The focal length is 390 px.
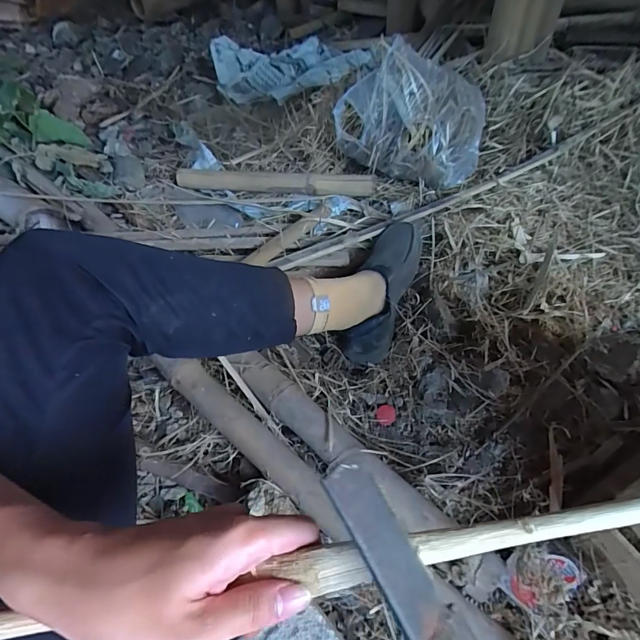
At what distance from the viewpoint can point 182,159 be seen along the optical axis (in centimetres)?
99.0

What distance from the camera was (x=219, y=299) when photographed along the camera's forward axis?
0.48 m

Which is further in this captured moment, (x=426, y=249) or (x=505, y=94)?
(x=505, y=94)

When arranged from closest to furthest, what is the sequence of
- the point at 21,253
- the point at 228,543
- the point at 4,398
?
1. the point at 228,543
2. the point at 4,398
3. the point at 21,253

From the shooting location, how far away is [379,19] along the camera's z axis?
144.9cm

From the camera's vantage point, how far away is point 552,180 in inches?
31.65

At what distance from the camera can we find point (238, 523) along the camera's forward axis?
21.1cm

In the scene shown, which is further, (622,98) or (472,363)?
(622,98)

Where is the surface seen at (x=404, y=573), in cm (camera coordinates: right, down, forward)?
(4.4, 13.1, 20.3)

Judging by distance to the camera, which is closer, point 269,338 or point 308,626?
point 308,626

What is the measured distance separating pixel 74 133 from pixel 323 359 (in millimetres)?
841

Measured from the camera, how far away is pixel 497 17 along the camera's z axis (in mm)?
962

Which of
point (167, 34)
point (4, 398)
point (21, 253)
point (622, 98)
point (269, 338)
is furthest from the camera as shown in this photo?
point (167, 34)

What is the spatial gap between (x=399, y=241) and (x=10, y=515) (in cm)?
61.4

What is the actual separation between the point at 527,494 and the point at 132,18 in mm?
2060

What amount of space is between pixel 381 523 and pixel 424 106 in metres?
0.76

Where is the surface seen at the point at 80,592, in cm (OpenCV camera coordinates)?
(-11.2, 12.7, 18.3)

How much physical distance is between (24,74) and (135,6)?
2.005ft

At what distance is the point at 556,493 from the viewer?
0.49 m

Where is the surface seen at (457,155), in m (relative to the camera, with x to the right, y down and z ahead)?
(0.267, -0.320, 0.762)

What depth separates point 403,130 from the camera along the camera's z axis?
0.76m

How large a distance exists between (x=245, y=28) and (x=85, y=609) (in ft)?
6.47

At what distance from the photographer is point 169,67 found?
1.31m
